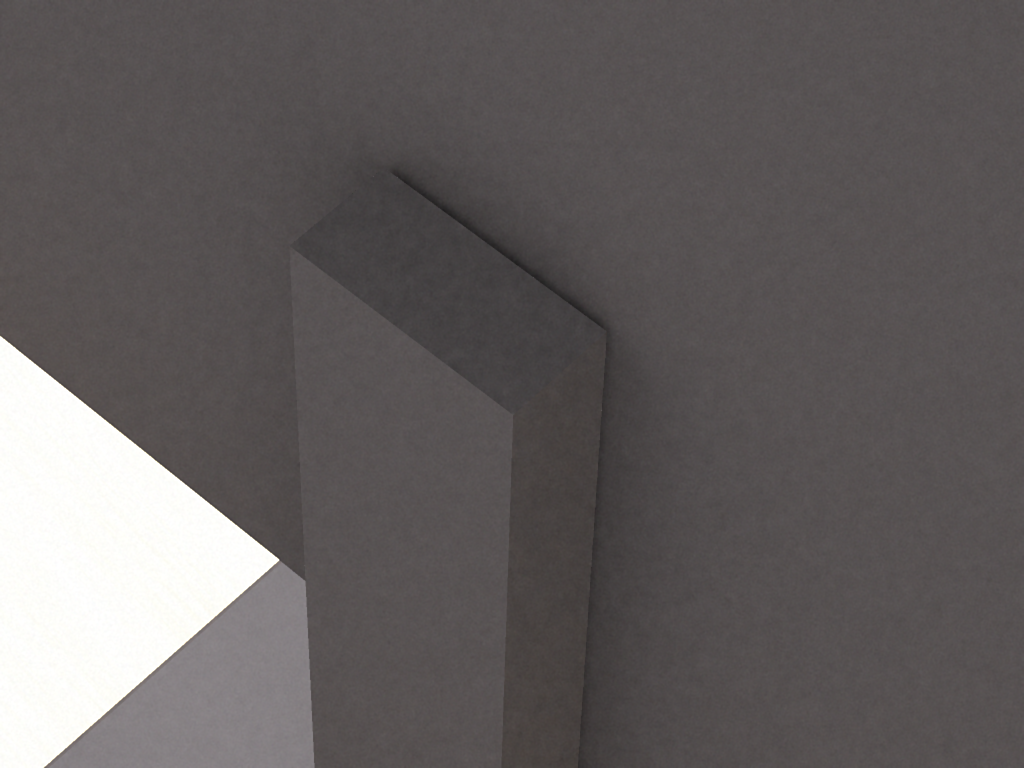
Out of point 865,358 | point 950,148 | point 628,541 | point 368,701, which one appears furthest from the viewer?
point 368,701

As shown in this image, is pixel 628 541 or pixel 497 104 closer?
pixel 497 104

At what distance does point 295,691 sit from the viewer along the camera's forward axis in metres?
0.94

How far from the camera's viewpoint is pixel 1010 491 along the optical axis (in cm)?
61.4

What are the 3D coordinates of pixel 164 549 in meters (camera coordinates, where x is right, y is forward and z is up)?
(-0.090, 0.977, -0.043)

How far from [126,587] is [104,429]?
0.165 feet

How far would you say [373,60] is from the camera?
0.67 metres

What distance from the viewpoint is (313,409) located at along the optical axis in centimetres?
72.0

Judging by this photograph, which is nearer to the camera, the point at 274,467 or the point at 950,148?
the point at 950,148

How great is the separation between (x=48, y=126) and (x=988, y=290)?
0.27 meters

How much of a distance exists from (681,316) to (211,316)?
0.549 feet

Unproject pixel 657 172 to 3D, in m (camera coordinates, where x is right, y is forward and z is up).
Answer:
(0.024, 0.630, 0.035)

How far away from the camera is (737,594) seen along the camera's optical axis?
704 mm

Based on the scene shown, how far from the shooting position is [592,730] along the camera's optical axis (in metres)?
0.79

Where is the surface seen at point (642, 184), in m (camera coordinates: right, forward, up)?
(0.022, 0.635, 0.034)

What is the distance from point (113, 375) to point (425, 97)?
0.663ft

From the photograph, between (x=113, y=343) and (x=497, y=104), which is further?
(x=113, y=343)

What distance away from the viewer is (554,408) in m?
0.68

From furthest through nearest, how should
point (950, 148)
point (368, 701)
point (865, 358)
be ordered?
point (368, 701) → point (865, 358) → point (950, 148)

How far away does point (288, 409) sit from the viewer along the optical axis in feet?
2.61

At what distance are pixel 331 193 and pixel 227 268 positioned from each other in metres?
0.06

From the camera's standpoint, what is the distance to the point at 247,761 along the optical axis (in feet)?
3.05

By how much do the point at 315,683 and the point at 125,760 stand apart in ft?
0.45
